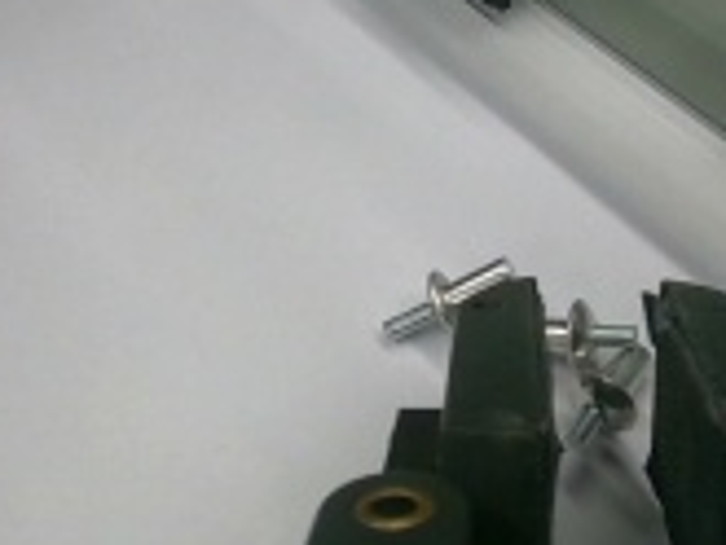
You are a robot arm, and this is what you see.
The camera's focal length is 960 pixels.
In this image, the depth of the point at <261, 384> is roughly 13 centimetres.
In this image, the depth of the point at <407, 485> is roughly 7 centimetres.
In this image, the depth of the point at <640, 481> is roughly 11 centimetres.
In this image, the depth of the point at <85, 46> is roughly 17 centimetres.
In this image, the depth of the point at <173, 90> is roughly 16 centimetres.
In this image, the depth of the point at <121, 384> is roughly 13 centimetres.
